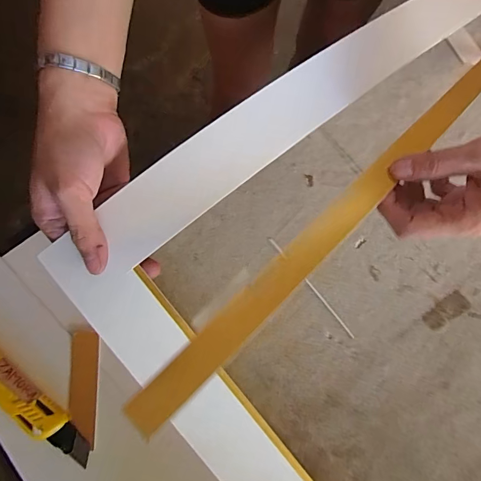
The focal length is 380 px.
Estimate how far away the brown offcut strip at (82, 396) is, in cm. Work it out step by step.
Edge pixels: (86, 328), (81, 436)
True size ≈ 10.0 cm
Size in pixels = sqrt((86 - 81)^2 + (436 - 328)^2) = 108 px
Depth = focal length * true size / size in pixels = 380 * 10.0 / 108 = 35.2 cm
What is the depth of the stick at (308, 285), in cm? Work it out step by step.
Edge pixels: (269, 237), (354, 338)
True size ≈ 13.2 cm
Size in pixels = sqrt((354 - 269)^2 + (338 - 237)^2) = 132 px
Depth = focal length * true size / size in pixels = 380 * 13.2 / 132 = 38.0 cm
